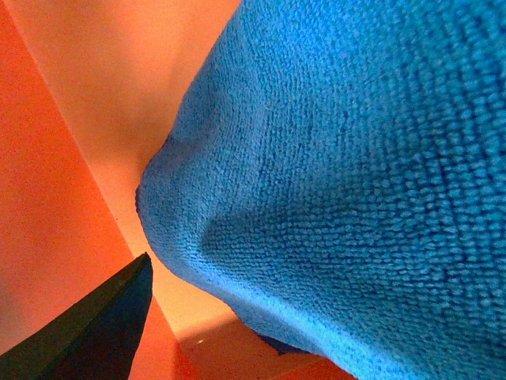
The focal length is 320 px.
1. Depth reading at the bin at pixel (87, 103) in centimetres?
approx. 19.1cm
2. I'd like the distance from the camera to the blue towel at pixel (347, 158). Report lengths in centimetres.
approx. 6.7cm
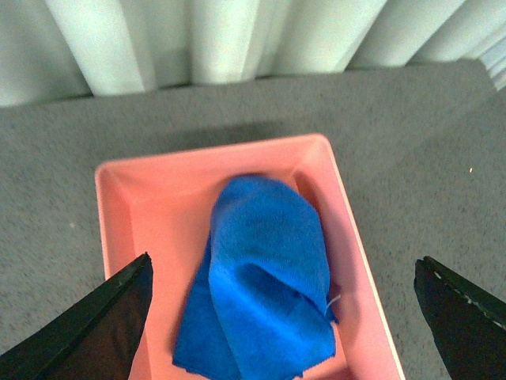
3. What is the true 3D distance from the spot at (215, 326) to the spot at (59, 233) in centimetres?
approx. 21.5cm
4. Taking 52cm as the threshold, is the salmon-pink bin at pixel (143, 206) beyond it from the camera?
no
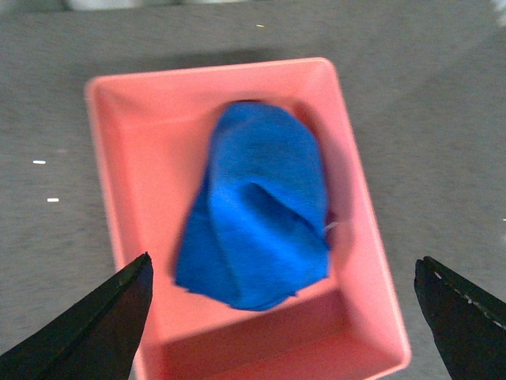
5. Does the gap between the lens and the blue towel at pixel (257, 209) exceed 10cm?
yes
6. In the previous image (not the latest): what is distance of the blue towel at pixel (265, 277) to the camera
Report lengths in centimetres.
approx. 29.2cm
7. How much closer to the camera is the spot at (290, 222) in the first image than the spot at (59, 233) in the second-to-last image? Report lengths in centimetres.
29.7cm
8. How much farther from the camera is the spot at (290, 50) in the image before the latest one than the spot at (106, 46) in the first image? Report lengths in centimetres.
27.6cm
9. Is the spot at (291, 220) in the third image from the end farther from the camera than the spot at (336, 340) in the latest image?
no
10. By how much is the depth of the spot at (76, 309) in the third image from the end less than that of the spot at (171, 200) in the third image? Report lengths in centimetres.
30.1cm
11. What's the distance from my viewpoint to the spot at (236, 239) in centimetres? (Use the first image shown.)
approx. 8.7cm
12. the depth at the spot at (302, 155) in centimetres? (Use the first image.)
approx. 7.6cm
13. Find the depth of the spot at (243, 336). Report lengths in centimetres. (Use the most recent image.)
approx. 35.9cm
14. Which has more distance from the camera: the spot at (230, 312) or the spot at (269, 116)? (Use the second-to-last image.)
the spot at (269, 116)
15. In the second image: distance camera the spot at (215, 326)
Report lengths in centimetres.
approx. 34.4cm
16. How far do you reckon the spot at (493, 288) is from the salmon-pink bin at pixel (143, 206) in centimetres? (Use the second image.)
approx. 47.0cm
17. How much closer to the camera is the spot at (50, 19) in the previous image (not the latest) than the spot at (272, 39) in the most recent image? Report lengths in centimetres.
11.6cm
